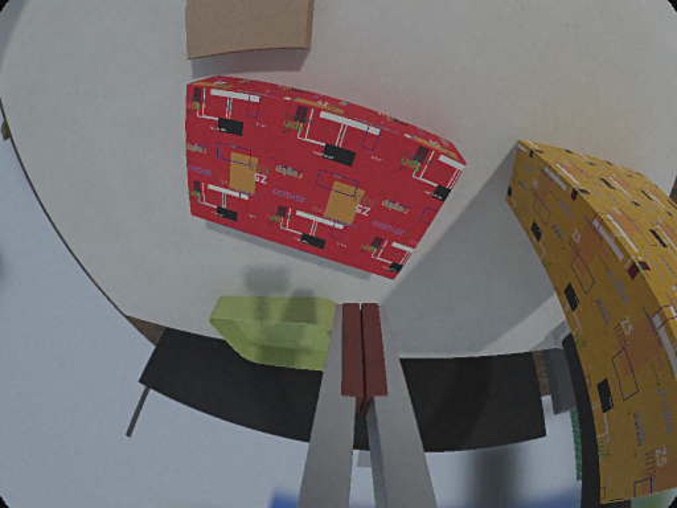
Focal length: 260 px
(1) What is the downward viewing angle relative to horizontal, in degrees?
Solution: Approx. 46 deg.
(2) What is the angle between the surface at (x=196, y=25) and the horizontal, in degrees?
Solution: Approx. 0 deg.
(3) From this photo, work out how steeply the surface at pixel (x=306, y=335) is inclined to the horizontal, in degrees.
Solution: Approx. 0 deg.
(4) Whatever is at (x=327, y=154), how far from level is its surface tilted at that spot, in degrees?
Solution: Approx. 0 deg.
